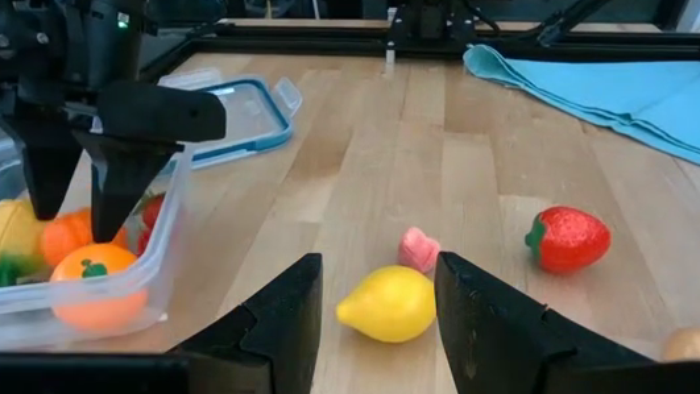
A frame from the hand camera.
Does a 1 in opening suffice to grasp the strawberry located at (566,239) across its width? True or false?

False

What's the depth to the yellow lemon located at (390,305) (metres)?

0.234 m

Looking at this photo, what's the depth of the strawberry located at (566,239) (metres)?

0.268 m

